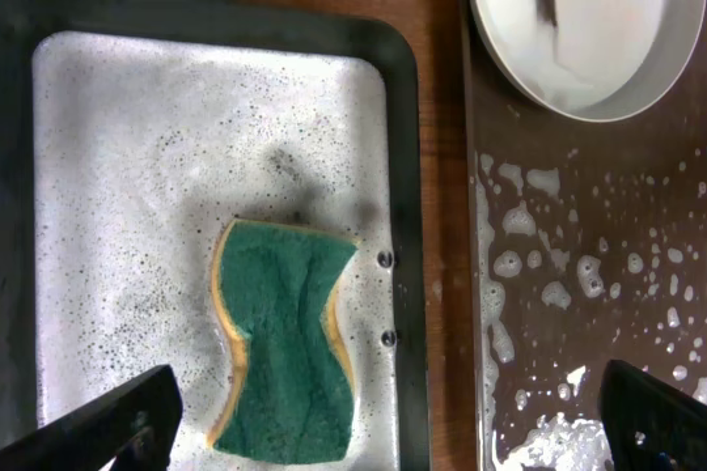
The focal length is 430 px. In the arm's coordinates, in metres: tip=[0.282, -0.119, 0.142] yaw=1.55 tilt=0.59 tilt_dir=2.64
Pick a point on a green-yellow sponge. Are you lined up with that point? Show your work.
Green-yellow sponge: at (287, 340)
Spot straight below the gripper: (316, 316)
Offset right in the picture ≈ -0.014 m
Offset up in the picture ≈ -0.011 m
Picture right, in the arm's axes = (cos(yaw), sin(yaw)) = (cos(1.55), sin(1.55)) = (0.021, 1.000)
Picture up, in the arm's axes = (-sin(yaw), cos(yaw)) = (-1.000, 0.021)
Move = offset right · picture right + offset up · picture up = -0.014 · (0.021, 1.000) + (-0.011) · (-1.000, 0.021) = (0.011, -0.014) m
New position = tip + move = (0.282, -0.119) + (0.011, -0.014) = (0.293, -0.133) m
Length of the move = √(0.011² + (-0.014)²) = 0.018 m
Lined up (within 0.02 m)? 0.018 < 0.02, so yes
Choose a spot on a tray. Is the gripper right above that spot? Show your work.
Tray: at (629, 263)
Spot straight below the gripper: (316, 316)
Offset right in the picture ≈ 0.231 m
Offset up in the picture ≈ 0.030 m
Picture right, in the arm's axes = (cos(yaw), sin(yaw)) = (cos(1.55), sin(1.55)) = (0.021, 1.000)
Picture up, in the arm's axes = (-sin(yaw), cos(yaw)) = (-1.000, 0.021)
Move = offset right · picture right + offset up · picture up = 0.231 · (0.021, 1.000) + 0.030 · (-1.000, 0.021) = (-0.025, 0.232) m
New position = tip + move = (0.282, -0.119) + (-0.025, 0.232) = (0.257, 0.113) m
Length of the move = √((-0.025)² + 0.232²) = 0.233 m
Lined up (within 0.02 m)? 0.233 ≥ 0.02, so no
